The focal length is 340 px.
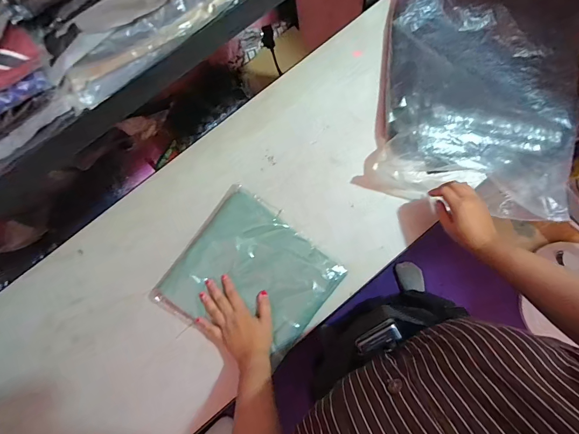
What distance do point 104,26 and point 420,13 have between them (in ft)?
1.950

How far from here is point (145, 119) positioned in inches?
45.04

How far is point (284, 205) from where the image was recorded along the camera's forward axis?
2.223 feet

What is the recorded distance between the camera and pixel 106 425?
2.281 ft

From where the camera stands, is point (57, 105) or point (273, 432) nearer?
point (273, 432)

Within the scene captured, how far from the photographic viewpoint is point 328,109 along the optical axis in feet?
2.293

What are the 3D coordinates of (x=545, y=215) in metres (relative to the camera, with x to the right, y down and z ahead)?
(0.493, -0.004, 0.600)

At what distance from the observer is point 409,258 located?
4.172 feet

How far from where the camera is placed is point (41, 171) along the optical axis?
104.6 cm

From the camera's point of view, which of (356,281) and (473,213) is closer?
(473,213)

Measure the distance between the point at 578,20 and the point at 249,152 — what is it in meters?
0.806

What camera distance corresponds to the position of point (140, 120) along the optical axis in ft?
3.746

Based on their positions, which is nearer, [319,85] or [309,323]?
[309,323]

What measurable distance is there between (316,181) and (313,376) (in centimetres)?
59.6

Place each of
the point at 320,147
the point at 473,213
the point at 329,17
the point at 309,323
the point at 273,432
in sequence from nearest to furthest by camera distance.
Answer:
1. the point at 273,432
2. the point at 473,213
3. the point at 309,323
4. the point at 320,147
5. the point at 329,17

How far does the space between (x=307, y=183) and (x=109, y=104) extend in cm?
76.6

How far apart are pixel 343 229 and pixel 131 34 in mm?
463

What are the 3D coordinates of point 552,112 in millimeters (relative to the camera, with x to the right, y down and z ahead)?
(527, -208, 621)

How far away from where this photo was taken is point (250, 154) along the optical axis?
71.0 cm

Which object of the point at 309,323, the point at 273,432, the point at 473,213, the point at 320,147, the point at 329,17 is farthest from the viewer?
the point at 329,17

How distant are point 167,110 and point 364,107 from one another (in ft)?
2.440

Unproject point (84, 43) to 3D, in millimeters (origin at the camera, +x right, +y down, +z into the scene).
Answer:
(-271, -233, 479)

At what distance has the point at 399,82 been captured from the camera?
0.671m
